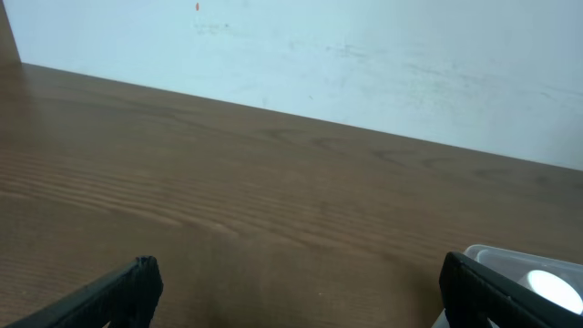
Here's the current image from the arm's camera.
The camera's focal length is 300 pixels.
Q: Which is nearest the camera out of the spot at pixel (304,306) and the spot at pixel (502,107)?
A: the spot at pixel (304,306)
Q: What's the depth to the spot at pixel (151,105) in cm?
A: roughly 54.3 cm
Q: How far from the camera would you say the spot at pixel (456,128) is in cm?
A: roughly 61.7 cm
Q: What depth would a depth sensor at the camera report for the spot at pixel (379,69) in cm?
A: roughly 56.4 cm
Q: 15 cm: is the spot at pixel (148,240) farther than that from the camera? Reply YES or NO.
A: YES
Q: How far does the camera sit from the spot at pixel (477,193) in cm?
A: roughly 48.8 cm
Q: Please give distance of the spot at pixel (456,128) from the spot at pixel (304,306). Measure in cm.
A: roughly 52.6 cm
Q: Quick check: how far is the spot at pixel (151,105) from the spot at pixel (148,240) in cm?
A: roughly 33.5 cm
